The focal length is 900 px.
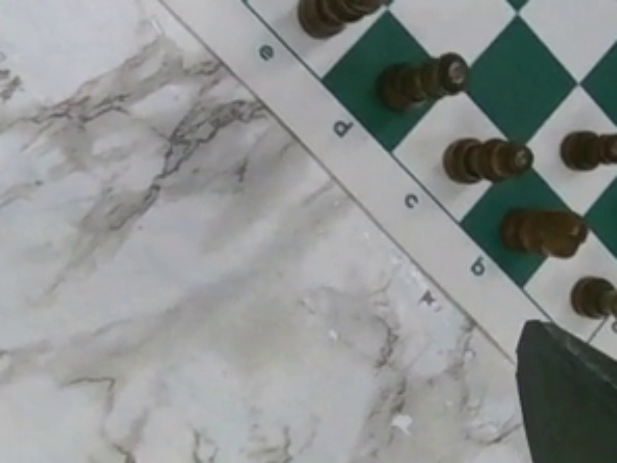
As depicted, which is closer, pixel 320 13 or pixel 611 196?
pixel 320 13

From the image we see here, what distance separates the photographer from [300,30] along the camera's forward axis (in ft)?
1.032

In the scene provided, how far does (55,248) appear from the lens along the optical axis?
11.61 inches

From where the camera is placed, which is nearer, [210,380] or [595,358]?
[595,358]

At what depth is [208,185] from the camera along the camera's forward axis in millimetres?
309

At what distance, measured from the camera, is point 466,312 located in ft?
1.118

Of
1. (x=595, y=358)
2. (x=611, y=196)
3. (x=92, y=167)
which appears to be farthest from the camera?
(x=611, y=196)

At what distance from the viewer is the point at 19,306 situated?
29.2cm

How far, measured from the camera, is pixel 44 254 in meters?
0.294

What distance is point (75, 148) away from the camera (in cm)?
29.5

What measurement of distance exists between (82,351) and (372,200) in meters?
0.115

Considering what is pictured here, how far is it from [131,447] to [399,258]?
116mm

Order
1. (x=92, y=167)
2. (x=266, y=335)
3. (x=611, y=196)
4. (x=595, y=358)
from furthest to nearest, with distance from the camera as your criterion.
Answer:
(x=611, y=196), (x=266, y=335), (x=92, y=167), (x=595, y=358)

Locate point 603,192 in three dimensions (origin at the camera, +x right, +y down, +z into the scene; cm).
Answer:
(11.5, -1.5, 35.5)

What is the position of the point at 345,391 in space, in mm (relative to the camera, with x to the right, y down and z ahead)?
(13, 58, 328)

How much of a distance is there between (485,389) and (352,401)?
2.13 inches

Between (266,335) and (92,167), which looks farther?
(266,335)

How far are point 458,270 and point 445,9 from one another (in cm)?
9.7

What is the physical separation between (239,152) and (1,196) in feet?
0.265

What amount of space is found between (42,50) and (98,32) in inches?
0.76

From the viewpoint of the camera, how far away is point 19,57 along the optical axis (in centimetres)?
28.8

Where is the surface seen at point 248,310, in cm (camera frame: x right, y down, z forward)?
(-2.1, 2.8, 31.5)

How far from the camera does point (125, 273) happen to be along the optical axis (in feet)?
0.991
